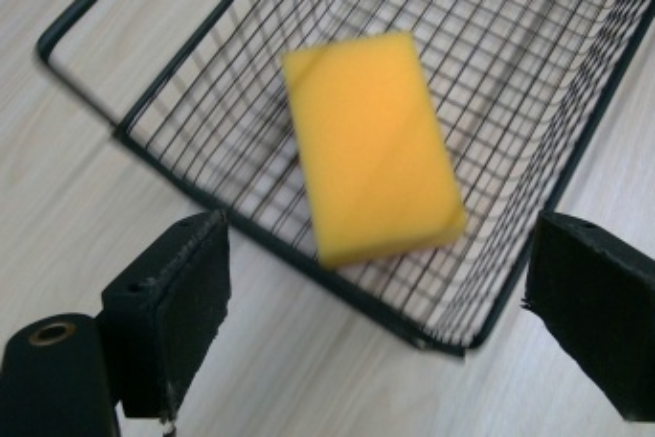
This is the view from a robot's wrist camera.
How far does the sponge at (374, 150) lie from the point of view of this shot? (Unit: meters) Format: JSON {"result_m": 0.191}
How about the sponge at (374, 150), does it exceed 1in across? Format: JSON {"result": true}
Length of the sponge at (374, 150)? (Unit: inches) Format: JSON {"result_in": 4.3}
